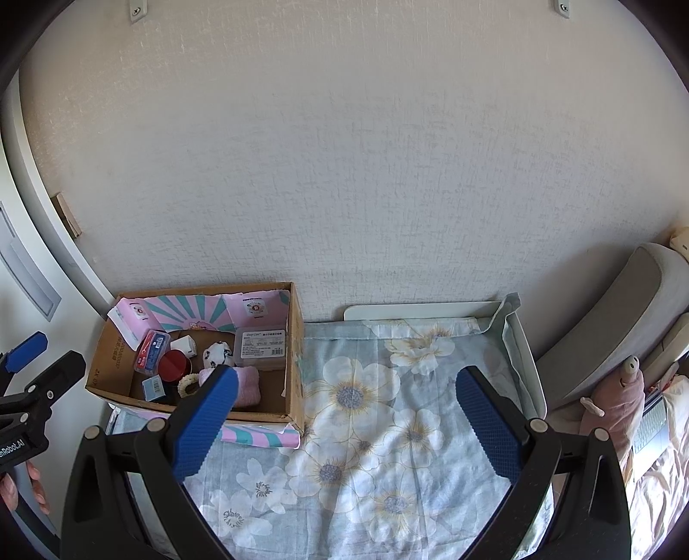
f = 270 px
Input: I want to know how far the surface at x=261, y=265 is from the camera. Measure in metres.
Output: 0.304 m
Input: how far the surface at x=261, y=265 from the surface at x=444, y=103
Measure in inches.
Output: 10.2 in
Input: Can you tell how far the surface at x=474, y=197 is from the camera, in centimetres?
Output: 23.0 cm
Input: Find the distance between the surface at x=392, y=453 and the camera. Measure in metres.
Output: 0.268 m
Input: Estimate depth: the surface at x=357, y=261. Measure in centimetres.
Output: 29.9 cm
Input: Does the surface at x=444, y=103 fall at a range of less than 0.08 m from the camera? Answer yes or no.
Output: no
